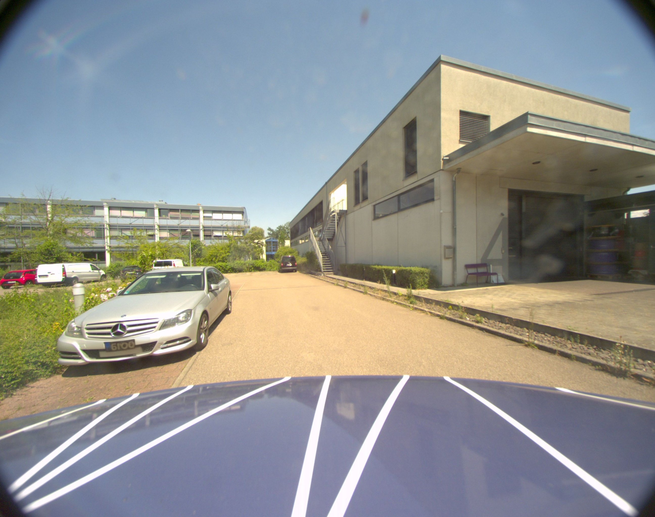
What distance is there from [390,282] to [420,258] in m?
1.69

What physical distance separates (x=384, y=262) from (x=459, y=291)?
15.9 ft

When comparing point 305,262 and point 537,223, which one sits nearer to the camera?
point 537,223

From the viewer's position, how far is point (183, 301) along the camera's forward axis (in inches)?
169

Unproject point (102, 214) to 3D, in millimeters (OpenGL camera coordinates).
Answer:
(-32144, 6560, -32637)

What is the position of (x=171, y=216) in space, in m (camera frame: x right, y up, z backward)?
(-24.37, 6.81, -35.62)

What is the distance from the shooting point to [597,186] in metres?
11.3

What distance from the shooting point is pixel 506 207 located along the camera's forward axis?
10057 mm

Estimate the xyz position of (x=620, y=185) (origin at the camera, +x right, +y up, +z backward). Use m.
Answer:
(14.43, 3.71, -11.38)

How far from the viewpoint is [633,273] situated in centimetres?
1018

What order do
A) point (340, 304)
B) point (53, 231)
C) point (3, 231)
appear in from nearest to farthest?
point (340, 304)
point (3, 231)
point (53, 231)

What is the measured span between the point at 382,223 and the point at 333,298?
620 cm

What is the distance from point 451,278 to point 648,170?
8.89 m

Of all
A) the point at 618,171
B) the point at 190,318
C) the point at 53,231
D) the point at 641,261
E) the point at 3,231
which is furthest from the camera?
the point at 53,231

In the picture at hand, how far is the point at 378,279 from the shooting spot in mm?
11696

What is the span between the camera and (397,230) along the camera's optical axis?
12039mm

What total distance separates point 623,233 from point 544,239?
439cm

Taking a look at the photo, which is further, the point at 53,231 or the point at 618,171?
the point at 53,231

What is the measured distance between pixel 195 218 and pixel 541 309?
4073 cm

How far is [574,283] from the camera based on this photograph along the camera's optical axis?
34.3ft

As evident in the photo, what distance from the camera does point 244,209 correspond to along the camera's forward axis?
124 feet

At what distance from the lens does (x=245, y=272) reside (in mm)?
27459

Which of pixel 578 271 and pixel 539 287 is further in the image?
pixel 578 271
